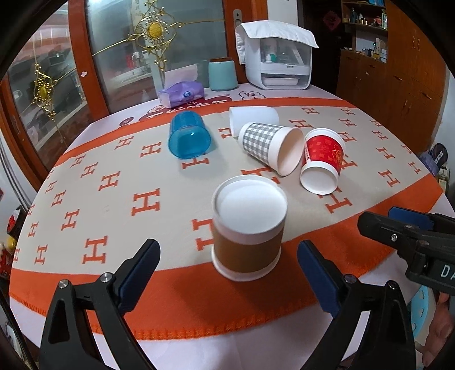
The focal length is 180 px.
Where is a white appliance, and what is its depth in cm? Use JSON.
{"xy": [277, 61], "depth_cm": 49.1}
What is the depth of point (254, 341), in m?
0.114
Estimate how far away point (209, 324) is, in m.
0.128
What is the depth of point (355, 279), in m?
0.061
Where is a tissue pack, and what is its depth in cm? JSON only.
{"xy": [182, 95], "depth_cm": 49.4}
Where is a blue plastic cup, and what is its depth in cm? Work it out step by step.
Location: (189, 137)
Endpoints: (167, 144), (206, 127)
Span in pixels = sqrt((206 - 167)**2 + (144 - 127)**2) = 43 px
True span ~ 6.8 cm
Depth = focal length * true span / span in pixels = 180 * 6.8 / 43 = 28.5 cm
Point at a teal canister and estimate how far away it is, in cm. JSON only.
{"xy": [222, 74], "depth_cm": 54.4}
